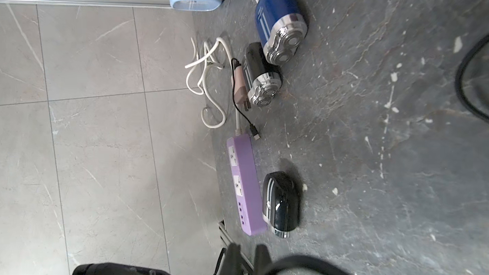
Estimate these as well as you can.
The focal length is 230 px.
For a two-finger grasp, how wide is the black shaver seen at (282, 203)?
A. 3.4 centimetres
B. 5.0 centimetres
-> B. 5.0 centimetres
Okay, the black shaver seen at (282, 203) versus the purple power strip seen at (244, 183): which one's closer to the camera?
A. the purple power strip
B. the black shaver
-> B. the black shaver
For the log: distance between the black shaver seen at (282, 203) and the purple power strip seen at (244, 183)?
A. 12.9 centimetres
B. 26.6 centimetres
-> A. 12.9 centimetres
